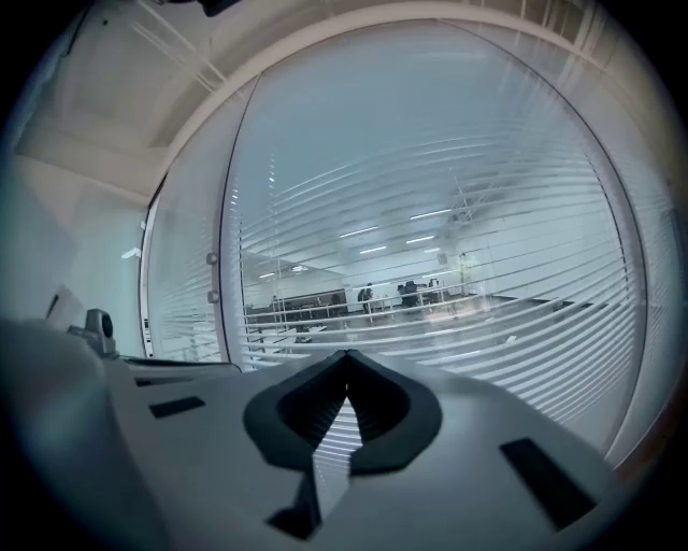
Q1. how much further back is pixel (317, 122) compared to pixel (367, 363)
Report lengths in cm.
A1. 22.8 centimetres.

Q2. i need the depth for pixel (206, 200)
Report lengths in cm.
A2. 42.9 centimetres.

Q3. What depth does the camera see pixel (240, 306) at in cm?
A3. 32.2 centimetres.

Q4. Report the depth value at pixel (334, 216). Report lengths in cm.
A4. 26.7 centimetres.

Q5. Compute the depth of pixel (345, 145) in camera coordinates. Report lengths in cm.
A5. 27.7 centimetres.

